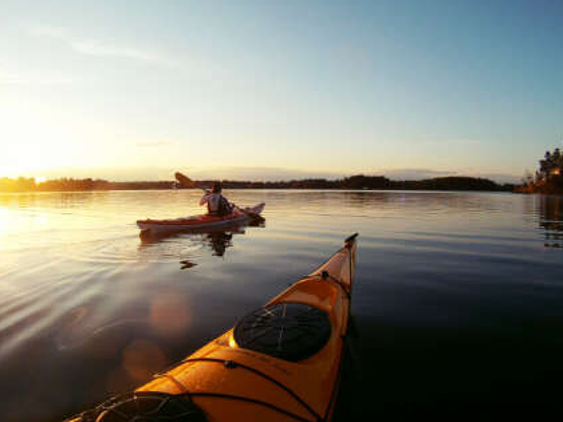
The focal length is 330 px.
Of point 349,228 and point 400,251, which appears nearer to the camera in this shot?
point 400,251

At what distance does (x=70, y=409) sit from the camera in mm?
3206

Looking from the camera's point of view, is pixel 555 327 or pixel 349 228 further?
pixel 349 228

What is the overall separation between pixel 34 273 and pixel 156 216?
1643 centimetres

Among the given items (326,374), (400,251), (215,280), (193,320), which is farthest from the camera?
(400,251)

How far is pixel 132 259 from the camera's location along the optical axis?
9.91 meters

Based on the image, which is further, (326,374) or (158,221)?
(158,221)

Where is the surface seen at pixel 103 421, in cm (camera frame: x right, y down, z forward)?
(-118, 140, 210)

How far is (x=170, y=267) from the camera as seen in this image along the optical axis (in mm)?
9119

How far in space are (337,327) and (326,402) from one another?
4.08 feet

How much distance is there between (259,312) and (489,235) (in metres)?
14.9

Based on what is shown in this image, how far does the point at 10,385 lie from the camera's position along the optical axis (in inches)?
139

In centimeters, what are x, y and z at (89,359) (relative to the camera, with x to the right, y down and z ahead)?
(-254, 197, 415)

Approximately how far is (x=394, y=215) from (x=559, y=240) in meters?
10.8

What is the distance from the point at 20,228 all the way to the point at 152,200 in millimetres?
36011

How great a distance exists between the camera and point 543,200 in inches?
2124

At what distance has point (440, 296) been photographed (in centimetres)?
714

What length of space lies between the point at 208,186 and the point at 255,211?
413 centimetres

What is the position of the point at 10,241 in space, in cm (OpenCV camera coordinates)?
(-1110, 127, 1253)

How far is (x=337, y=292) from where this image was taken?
5.24m

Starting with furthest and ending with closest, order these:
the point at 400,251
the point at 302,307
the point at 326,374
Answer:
the point at 400,251
the point at 302,307
the point at 326,374

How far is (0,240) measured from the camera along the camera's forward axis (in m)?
12.9

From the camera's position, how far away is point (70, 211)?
28771 millimetres
